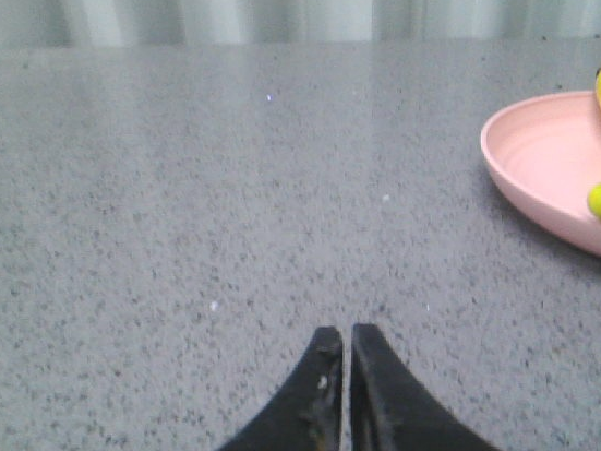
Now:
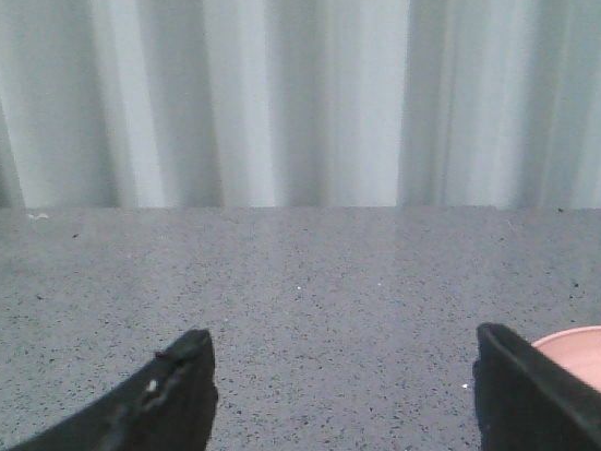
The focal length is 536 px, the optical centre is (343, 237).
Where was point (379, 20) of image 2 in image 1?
out of view
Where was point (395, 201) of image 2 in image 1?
[371, 34]
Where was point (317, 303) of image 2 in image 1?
[287, 105]
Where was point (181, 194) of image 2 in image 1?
[139, 32]
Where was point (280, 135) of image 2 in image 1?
out of view
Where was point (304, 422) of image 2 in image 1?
[272, 181]
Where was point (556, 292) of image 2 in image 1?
[540, 92]
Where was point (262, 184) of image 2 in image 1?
[227, 17]
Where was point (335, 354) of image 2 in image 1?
[305, 138]
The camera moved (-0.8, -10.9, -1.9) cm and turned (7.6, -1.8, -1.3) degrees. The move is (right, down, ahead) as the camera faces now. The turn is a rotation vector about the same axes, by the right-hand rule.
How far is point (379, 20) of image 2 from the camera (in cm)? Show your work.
Match in image 1: out of view, so can't triangulate
Depth by eye ≈ 62.2 cm
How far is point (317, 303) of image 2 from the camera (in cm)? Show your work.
Match in image 1: (287, 105)
Lens distortion: small
Corrected for the turn = (287, 105) rotated by (-7.6, 1.8, 1.3) degrees = (307, 178)
Parallax in y = 178 − 303 = -125 px
Pixels from centre = 178 − 237 = -59 px
Depth = (focal length × move down − pixels from centre × move ahead) / parallax = (536 × (-10.9) − (-59) × (-1.9)) / (-125) = (-5842.4 − 112.1) / (-125) = -5954.5 / (-125) = 47.6 cm
